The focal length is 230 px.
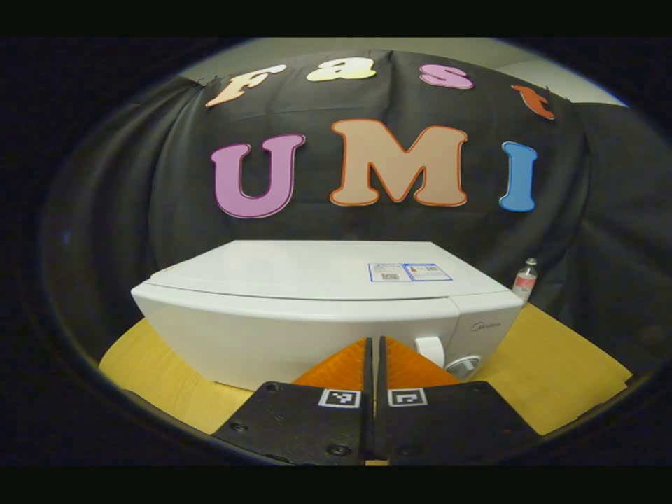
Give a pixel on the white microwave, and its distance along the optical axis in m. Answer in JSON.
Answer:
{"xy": [319, 315], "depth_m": 0.148}

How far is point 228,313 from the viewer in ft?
0.493

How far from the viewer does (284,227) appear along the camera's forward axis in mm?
598

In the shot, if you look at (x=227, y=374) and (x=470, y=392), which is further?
(x=227, y=374)

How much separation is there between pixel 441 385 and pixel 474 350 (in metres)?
0.135

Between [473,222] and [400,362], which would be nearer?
[400,362]

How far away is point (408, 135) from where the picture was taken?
1.627 feet

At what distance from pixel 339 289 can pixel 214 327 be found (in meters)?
0.118

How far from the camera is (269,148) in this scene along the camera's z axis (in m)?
0.533

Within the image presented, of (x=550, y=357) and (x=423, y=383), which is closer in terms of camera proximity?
(x=423, y=383)

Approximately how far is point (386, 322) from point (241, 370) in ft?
0.536

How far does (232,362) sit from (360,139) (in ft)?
1.885

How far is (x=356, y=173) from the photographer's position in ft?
1.755

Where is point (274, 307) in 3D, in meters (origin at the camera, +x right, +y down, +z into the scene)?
(-0.047, 0.046, 0.158)

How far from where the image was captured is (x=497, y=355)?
1.033ft

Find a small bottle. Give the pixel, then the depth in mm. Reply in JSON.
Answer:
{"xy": [526, 278], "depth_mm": 433}

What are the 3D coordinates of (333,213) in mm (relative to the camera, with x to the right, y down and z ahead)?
(-8, -115, 578)

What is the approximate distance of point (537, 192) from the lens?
0.457m

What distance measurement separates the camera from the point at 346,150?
1.694 feet
